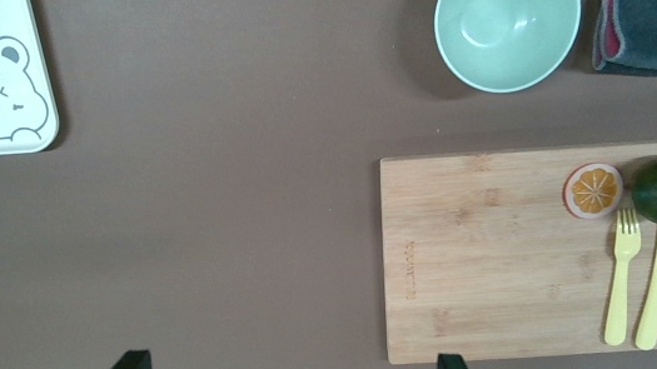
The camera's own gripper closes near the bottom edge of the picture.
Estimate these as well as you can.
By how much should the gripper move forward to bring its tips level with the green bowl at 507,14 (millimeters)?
295
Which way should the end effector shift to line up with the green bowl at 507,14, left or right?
right
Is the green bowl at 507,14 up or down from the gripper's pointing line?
up
